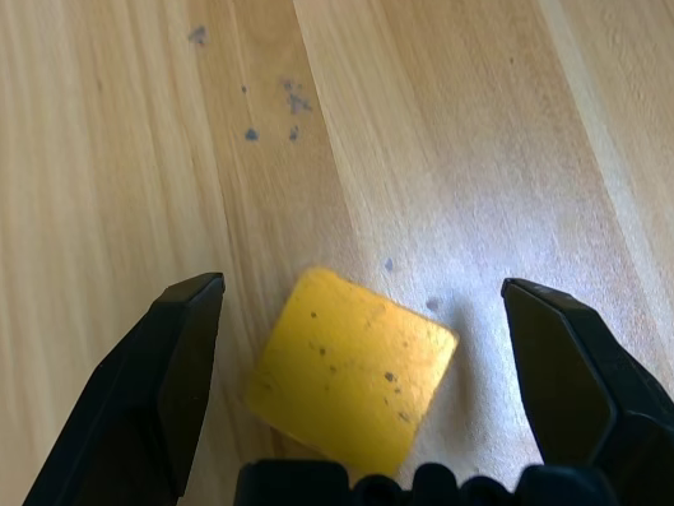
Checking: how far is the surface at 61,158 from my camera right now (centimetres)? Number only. 17.5
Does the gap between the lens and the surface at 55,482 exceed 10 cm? no
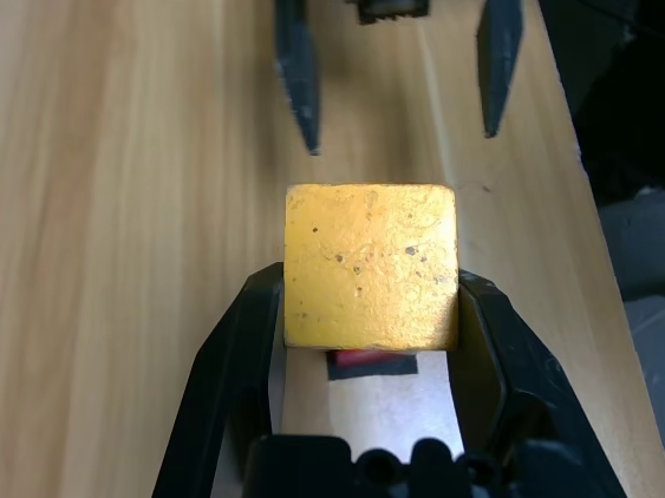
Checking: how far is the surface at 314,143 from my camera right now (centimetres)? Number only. 20.8
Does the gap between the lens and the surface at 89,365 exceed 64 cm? no
